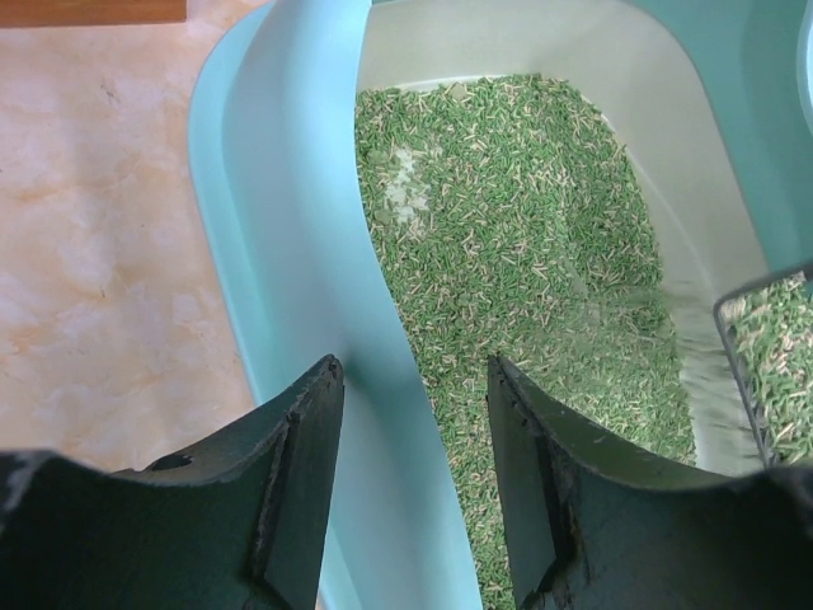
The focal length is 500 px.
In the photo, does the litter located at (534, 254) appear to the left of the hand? Nope.
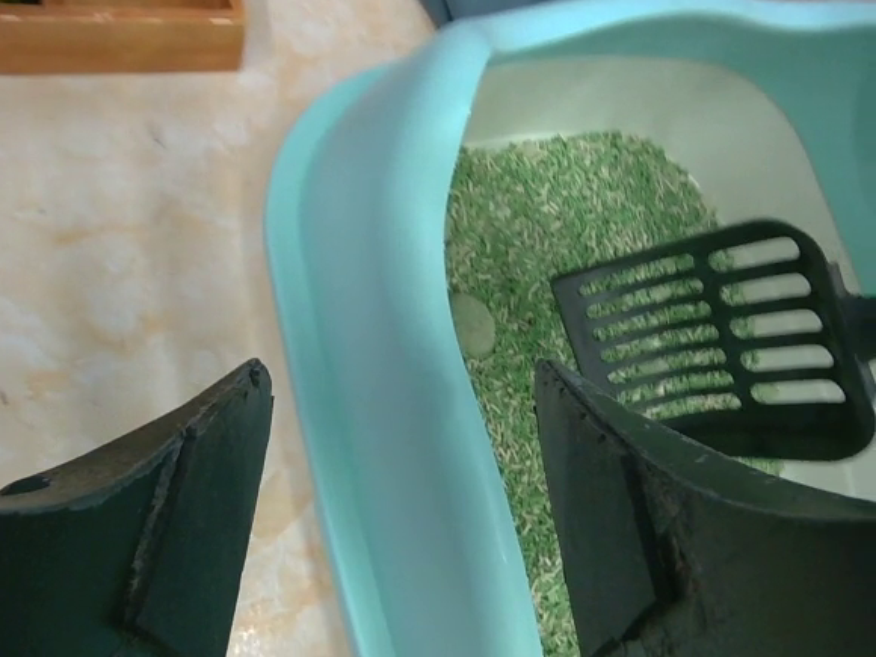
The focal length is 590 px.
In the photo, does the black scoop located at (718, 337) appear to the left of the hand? Nope.
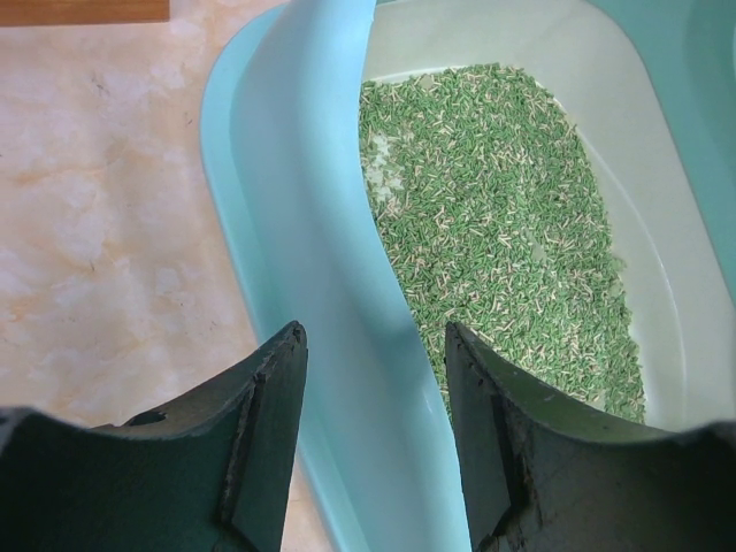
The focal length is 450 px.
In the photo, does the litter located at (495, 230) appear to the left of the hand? Nope.
